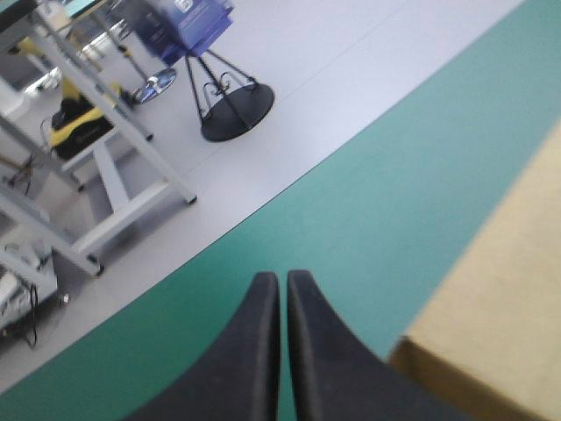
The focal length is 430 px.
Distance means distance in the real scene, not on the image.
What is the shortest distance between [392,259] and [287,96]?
215.3cm

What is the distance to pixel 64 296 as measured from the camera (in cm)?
201.1

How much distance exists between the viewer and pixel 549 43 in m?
0.548

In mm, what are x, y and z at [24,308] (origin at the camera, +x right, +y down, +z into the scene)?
(-1095, 519, 1905)

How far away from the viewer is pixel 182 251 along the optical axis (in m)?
1.916

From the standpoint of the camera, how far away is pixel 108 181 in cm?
277.0

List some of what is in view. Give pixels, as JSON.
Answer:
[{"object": "point", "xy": [282, 279]}]

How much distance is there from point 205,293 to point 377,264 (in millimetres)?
200

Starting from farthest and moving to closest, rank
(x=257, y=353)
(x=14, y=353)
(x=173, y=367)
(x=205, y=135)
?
(x=205, y=135) > (x=14, y=353) > (x=173, y=367) > (x=257, y=353)

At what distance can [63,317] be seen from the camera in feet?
6.292

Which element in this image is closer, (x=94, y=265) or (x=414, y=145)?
(x=414, y=145)

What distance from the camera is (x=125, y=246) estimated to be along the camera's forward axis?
2.128 m

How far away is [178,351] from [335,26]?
2704 mm

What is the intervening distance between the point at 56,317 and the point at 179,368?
1773mm

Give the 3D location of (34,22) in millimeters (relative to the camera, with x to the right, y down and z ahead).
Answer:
(-1023, -706, 1849)

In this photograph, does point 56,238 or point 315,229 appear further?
point 56,238

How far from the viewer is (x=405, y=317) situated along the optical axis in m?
0.382

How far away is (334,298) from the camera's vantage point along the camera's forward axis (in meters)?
0.423
